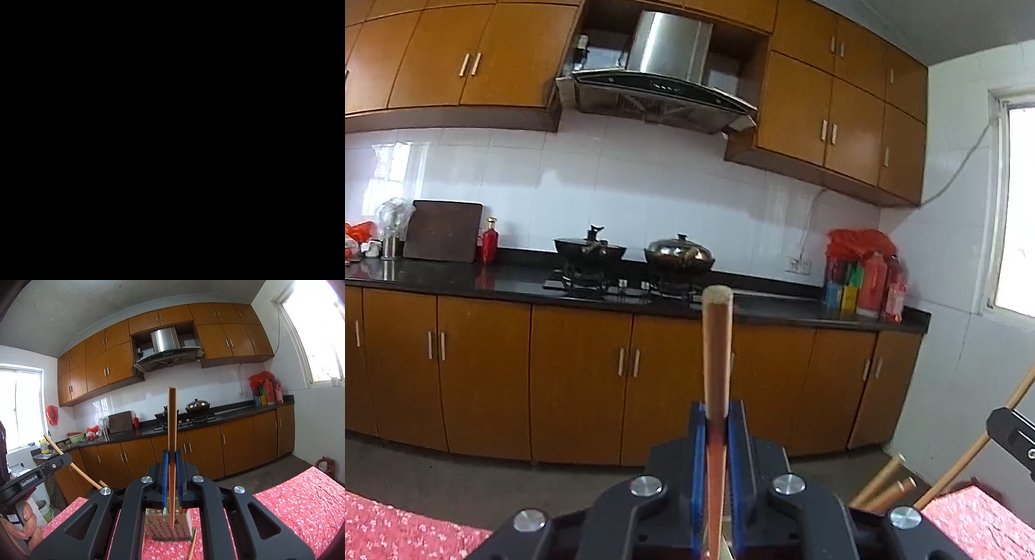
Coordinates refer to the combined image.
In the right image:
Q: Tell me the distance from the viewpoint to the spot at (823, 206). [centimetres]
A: It's about 214.1 centimetres away.
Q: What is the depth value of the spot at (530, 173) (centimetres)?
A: Depth: 170.8 centimetres.
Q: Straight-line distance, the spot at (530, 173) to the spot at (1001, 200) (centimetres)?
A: It's about 238.5 centimetres.
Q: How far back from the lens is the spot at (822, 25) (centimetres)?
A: 159.3 centimetres from the camera.
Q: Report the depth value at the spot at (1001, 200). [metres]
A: It's 1.422 metres away.
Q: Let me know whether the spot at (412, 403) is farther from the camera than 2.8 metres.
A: no
